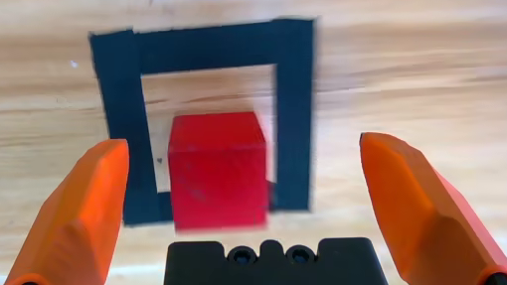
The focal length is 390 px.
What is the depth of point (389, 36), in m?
0.18
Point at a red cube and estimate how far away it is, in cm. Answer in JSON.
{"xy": [216, 150], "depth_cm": 15.3}
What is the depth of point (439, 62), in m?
0.19
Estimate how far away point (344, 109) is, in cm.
19.4
